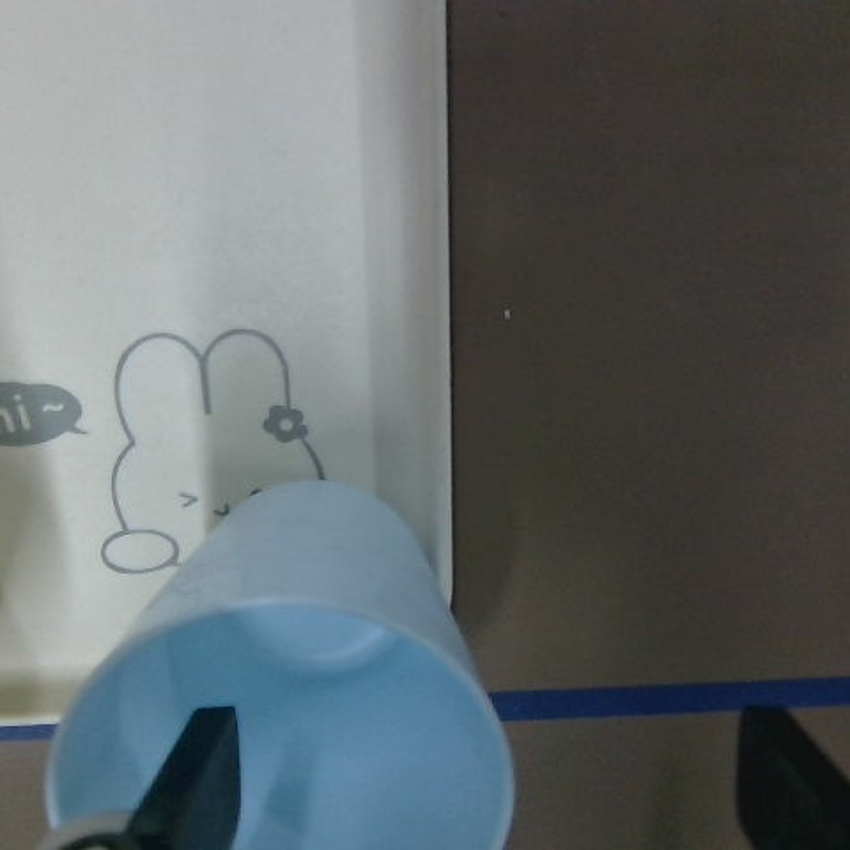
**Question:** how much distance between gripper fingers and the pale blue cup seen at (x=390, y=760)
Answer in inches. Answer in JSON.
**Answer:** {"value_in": 1.4}

